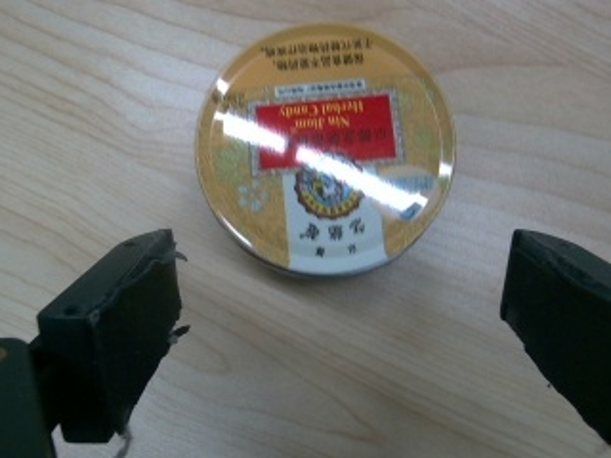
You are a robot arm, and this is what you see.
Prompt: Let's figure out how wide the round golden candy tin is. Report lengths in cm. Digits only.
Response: 6.8

